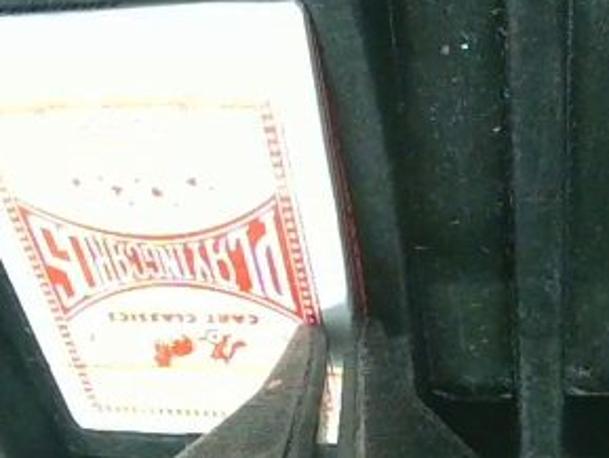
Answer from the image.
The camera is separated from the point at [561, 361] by 146 mm.
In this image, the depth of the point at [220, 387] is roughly 162 mm.
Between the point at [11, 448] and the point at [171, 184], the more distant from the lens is the point at [11, 448].
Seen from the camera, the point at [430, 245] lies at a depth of 151 mm.
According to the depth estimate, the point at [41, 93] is 132 mm from the camera.
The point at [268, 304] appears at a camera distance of 147 mm.
